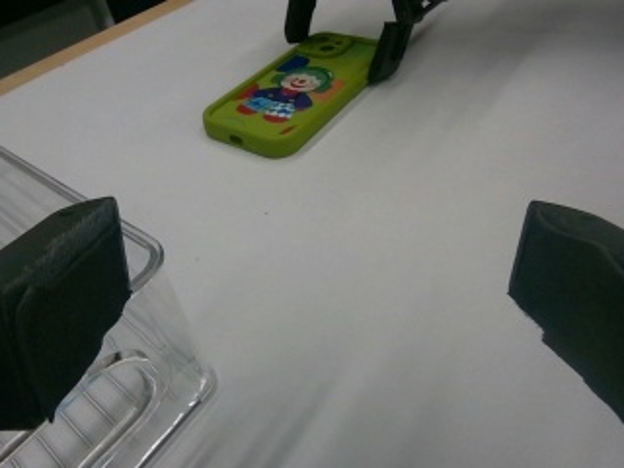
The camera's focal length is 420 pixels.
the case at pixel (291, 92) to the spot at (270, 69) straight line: 40 mm
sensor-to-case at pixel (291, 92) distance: 296 mm
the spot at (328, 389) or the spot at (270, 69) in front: The spot at (328, 389)
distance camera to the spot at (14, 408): 61 mm
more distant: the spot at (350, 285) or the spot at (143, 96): The spot at (143, 96)
